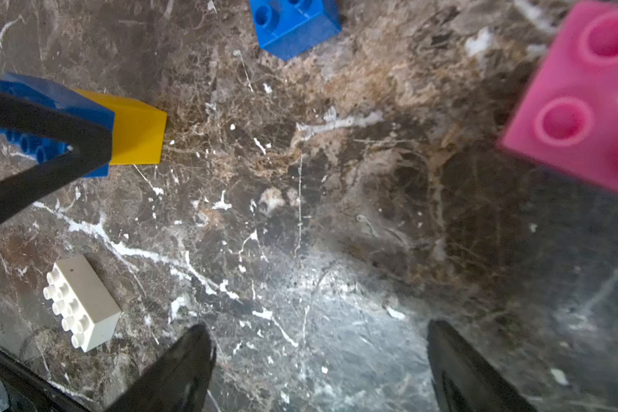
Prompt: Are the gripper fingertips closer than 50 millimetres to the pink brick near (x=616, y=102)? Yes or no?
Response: no

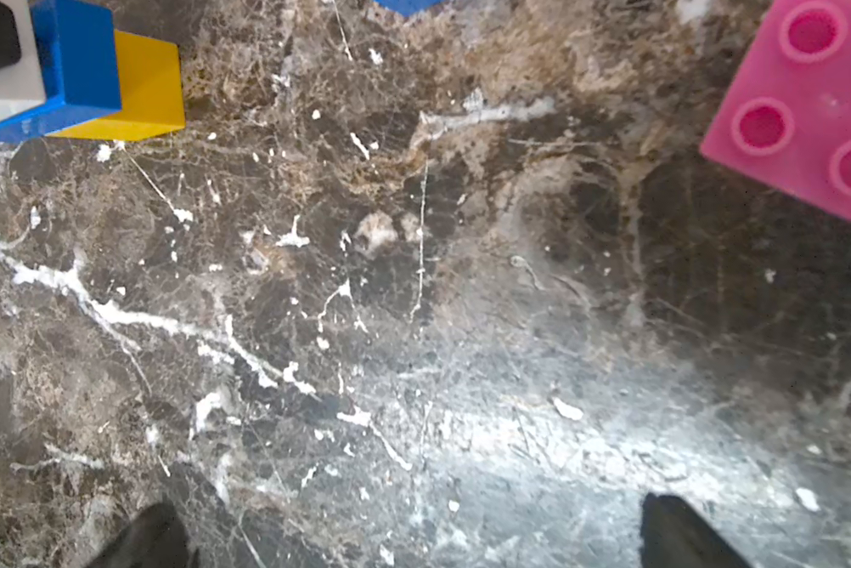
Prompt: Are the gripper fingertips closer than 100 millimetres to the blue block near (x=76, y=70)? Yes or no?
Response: no

